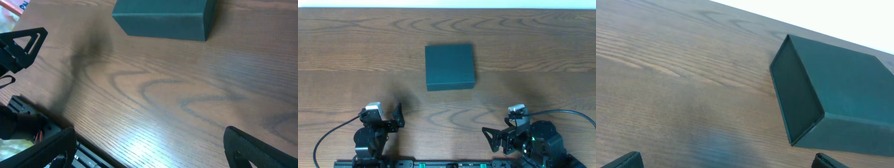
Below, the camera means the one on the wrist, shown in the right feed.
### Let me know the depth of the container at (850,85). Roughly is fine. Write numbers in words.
twenty-seven centimetres

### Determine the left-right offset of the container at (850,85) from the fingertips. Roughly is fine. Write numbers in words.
nineteen centimetres to the right

